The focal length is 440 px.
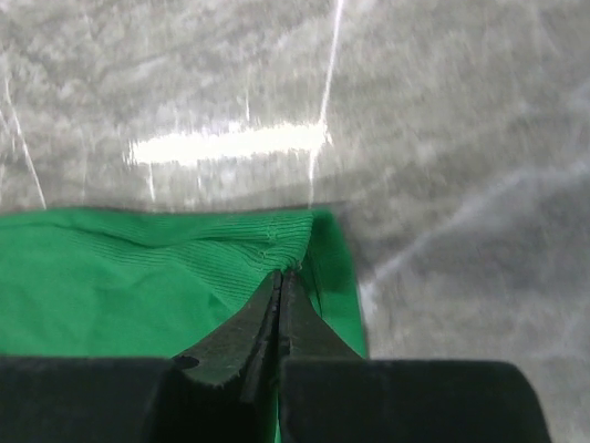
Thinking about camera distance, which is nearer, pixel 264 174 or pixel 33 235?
pixel 264 174

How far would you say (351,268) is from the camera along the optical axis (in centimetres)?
18.1

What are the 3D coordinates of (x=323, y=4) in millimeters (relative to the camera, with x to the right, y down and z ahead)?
(11, -81, 164)

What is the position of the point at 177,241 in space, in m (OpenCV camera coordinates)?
(-0.053, 0.009, 0.196)

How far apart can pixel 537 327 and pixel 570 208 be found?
0.05 meters

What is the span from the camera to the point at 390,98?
164mm

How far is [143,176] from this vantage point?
0.656 feet

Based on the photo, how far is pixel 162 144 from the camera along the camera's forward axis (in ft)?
0.64

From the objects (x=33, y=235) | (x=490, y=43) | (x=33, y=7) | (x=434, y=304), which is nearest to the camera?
(x=490, y=43)

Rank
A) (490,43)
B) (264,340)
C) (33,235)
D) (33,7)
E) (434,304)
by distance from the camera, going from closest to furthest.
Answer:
(264,340) < (490,43) < (434,304) < (33,7) < (33,235)

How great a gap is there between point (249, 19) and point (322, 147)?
58 mm

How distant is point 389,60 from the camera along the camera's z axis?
0.529ft

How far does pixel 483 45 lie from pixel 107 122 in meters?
0.16

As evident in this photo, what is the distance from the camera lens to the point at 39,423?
3.1cm

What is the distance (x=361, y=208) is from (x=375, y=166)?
0.70 inches

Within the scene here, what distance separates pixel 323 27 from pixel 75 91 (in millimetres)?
118

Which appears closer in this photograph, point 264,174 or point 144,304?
point 264,174

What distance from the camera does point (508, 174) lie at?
0.518ft

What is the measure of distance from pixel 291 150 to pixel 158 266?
81 mm

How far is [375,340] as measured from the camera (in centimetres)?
18.5

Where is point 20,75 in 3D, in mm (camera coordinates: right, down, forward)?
(-131, -69, 207)

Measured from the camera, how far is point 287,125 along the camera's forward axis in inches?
6.96

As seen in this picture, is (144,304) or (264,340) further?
(144,304)
